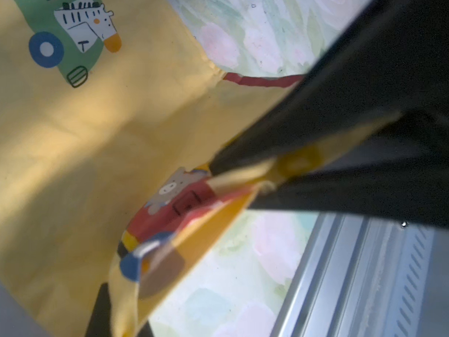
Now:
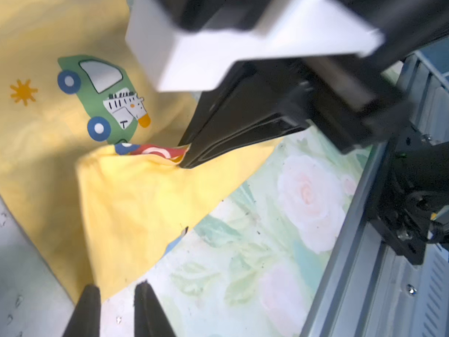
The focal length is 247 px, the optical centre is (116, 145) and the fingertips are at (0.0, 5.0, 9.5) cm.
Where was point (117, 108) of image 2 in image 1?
[74, 23]
